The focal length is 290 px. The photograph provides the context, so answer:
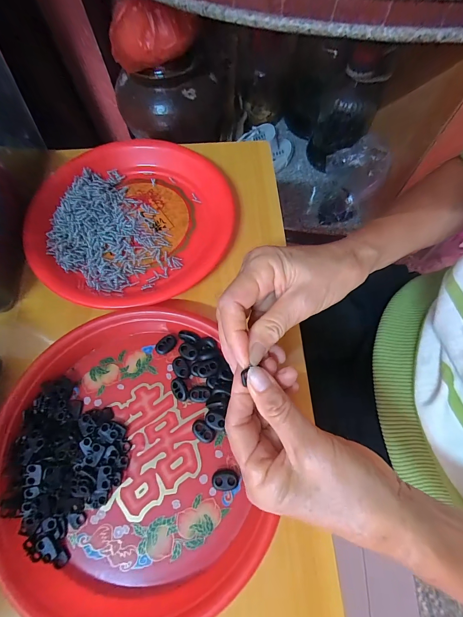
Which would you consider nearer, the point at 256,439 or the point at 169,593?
the point at 256,439

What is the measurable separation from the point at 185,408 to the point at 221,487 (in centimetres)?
7.1

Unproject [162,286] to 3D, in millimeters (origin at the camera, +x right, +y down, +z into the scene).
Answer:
(-74, -23, 307)

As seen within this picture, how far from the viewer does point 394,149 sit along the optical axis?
739 mm

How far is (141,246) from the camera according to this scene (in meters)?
0.33

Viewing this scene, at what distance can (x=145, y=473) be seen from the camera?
0.25m

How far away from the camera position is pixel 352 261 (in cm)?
21.3

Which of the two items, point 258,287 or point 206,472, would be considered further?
point 206,472

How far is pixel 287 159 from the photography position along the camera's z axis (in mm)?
951

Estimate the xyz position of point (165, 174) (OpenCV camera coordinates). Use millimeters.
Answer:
(-86, -176, 375)

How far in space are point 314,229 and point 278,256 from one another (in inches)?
29.20

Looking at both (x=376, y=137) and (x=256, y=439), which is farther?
(x=376, y=137)

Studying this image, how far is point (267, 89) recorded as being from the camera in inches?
36.63

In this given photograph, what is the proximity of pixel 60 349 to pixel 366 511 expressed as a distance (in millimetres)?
268

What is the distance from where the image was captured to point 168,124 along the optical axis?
31.75 inches

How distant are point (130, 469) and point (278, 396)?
15.7cm

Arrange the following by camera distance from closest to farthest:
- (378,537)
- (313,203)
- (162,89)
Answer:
1. (378,537)
2. (162,89)
3. (313,203)

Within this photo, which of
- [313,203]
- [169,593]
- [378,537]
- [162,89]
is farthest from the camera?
[313,203]

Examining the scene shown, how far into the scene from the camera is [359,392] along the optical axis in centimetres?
35.9

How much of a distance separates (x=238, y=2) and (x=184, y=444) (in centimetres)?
62.3

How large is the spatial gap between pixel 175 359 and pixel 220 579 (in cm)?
16.9

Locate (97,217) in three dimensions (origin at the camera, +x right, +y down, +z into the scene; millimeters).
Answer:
(-157, -106, 333)

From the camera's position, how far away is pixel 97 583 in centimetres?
22.0
